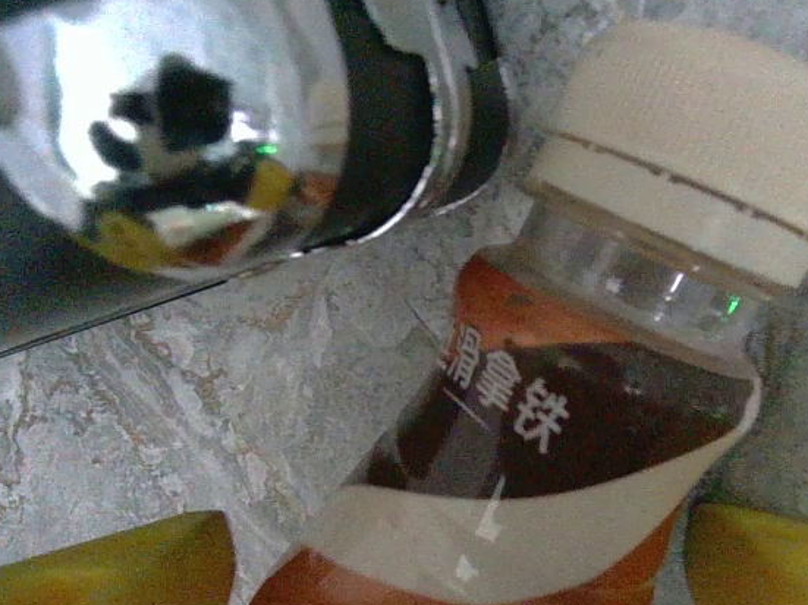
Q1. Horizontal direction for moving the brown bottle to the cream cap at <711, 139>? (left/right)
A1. right

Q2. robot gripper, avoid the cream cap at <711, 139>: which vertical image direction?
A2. down

